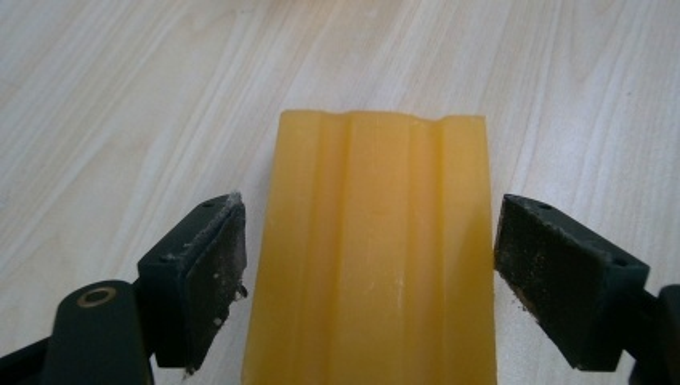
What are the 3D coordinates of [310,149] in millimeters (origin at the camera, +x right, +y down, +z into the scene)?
(-10, -15, 118)

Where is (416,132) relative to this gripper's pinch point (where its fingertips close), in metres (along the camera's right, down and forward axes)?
(0.016, -0.028, 0.005)

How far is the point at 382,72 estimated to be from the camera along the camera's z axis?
0.527 feet

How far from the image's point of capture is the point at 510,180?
0.14 metres

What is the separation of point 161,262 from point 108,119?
136 millimetres

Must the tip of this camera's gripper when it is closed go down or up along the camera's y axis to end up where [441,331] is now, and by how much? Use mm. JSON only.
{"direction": "down", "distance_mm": 32}

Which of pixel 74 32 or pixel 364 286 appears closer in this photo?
pixel 364 286

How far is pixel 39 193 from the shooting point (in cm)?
15.7

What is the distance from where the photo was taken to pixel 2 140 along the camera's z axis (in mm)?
167

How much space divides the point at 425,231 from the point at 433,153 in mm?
27

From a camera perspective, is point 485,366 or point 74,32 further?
point 74,32

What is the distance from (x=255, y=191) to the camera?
149mm

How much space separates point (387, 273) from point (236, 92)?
0.369 ft

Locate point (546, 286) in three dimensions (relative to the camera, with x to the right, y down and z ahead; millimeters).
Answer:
(47, 21, 79)

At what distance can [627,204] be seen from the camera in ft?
0.44

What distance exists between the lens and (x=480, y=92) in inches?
6.07

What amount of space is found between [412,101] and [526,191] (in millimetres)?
61

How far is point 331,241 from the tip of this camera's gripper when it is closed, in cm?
1.5

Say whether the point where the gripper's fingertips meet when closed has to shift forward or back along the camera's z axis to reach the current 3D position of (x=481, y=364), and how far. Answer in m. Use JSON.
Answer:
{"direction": "back", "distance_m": 0.018}

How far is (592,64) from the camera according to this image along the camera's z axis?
0.15m

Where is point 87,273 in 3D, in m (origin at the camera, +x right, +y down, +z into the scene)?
(-0.106, 0.034, 0.144)

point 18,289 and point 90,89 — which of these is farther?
point 90,89

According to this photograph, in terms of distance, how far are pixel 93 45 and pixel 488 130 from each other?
7.89 inches

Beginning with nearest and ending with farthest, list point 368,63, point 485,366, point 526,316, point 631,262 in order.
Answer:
point 631,262, point 485,366, point 526,316, point 368,63

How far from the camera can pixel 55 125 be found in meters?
0.17

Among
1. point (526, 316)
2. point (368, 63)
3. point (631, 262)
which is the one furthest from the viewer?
point (368, 63)

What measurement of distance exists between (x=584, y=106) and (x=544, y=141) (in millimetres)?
25
